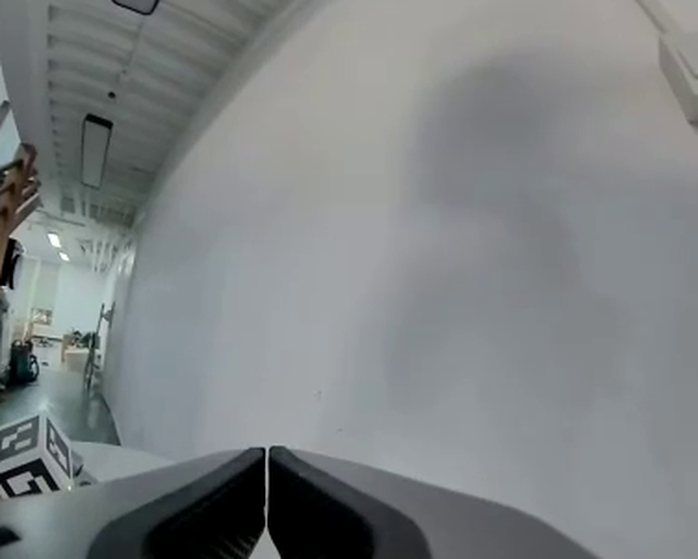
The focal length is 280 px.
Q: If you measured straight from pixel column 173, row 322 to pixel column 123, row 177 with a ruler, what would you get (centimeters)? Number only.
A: 268
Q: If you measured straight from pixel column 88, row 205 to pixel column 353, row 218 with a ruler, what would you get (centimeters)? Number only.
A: 409
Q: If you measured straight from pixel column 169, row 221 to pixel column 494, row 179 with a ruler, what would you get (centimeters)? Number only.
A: 163
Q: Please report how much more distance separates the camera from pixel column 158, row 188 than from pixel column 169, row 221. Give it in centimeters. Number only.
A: 64
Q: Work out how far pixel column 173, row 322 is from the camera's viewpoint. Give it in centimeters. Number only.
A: 99
